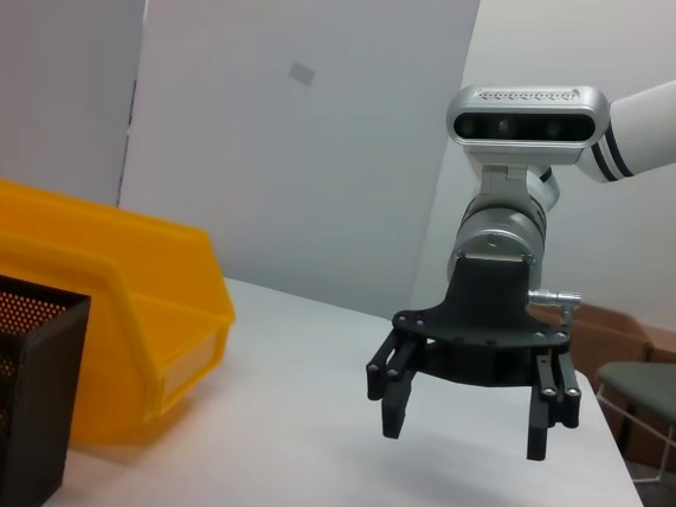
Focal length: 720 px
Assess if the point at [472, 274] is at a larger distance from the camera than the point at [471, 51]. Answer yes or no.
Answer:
No.
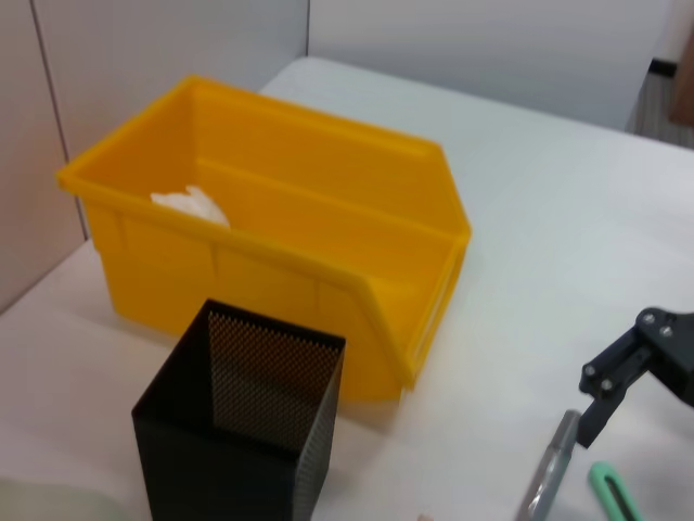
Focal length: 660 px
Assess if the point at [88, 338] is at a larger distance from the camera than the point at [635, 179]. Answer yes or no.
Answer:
No.
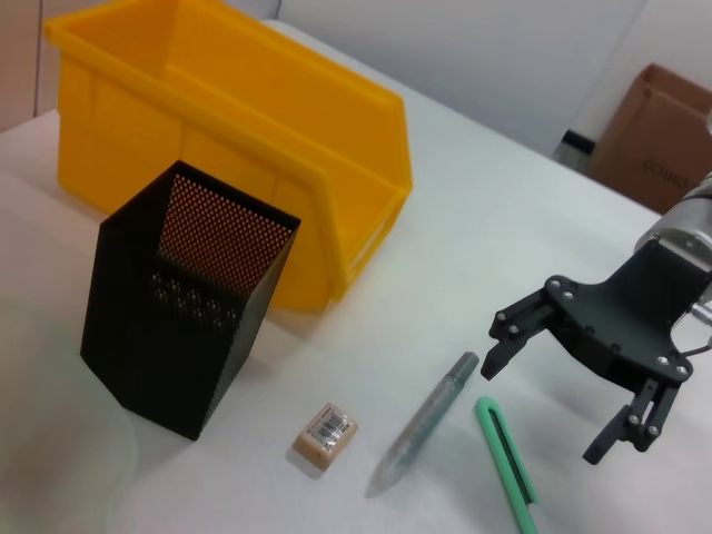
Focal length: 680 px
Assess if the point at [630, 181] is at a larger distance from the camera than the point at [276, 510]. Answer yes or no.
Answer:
Yes.
